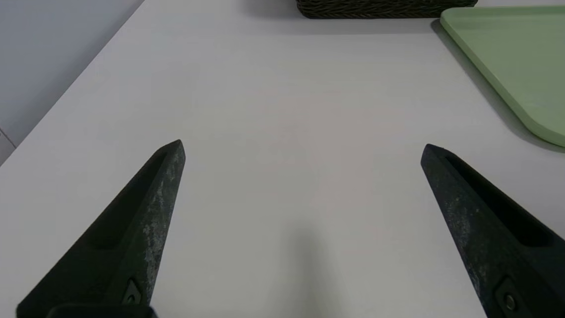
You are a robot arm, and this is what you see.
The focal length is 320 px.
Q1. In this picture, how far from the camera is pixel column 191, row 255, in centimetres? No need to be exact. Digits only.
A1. 19

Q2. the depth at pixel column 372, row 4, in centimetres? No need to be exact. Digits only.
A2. 42

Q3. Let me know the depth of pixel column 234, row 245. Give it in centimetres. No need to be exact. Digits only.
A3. 19

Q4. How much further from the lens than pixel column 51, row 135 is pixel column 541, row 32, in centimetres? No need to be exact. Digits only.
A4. 12

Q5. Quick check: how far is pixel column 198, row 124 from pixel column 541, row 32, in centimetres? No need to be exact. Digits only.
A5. 42

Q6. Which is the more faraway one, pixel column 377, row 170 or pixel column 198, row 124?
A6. pixel column 198, row 124

